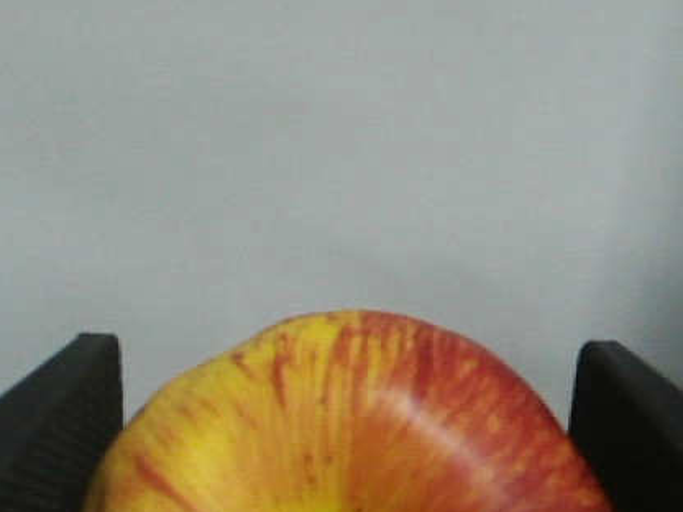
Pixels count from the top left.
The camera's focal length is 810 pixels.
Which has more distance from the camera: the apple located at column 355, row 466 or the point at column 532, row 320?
The point at column 532, row 320.
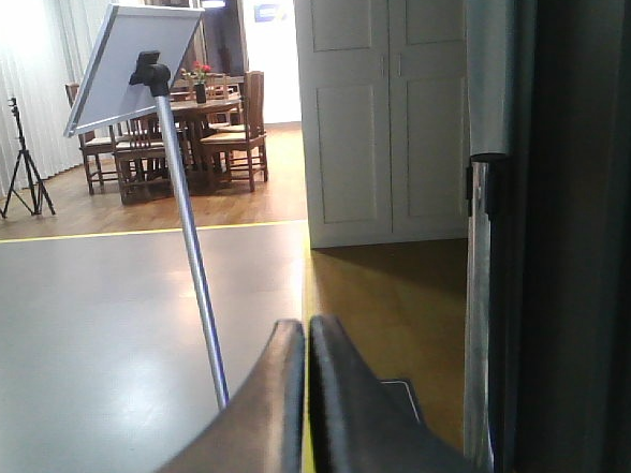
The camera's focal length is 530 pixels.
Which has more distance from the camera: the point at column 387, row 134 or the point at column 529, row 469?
The point at column 387, row 134.
